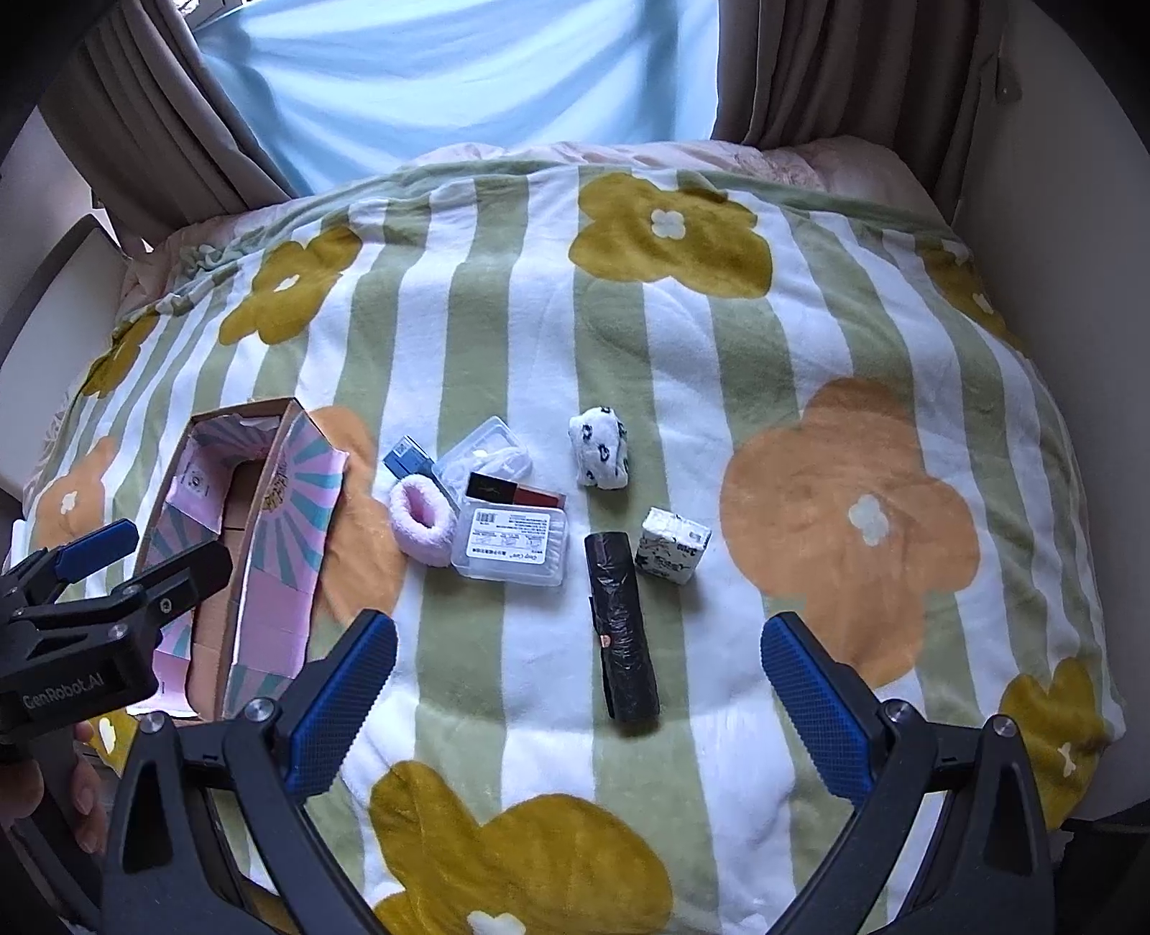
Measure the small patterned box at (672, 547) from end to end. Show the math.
Actual size: about 4.6 cm
Edge pixels: (641, 536), (701, 557)
Apparent size = sqrt((701 - 641)^2 + (557 - 536)^2) = 64 px
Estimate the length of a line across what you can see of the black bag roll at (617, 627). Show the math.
Actual size: about 3.6 cm
Edge pixels: (595, 631), (643, 623)
Apparent size = sqrt((643 - 595)^2 + (631 - 623)^2) = 49 px
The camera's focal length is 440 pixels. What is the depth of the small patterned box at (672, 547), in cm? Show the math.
Depth = focal length * actual size / apparent size = 440 * 4.6 / 64 = 31.6 cm
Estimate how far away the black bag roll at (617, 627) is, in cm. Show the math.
Depth = focal length * actual size / apparent size = 440 * 3.6 / 49 = 32.3 cm
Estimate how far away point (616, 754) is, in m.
0.276
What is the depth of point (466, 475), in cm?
38.5
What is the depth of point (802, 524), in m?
0.344
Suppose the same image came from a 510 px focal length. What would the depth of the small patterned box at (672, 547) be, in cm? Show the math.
Depth = focal length * actual size / apparent size = 510 * 4.6 / 64 = 36.7 cm
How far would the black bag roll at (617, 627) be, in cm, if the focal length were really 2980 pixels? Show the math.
Depth = focal length * actual size / apparent size = 2980 * 3.6 / 49 = 218.9 cm
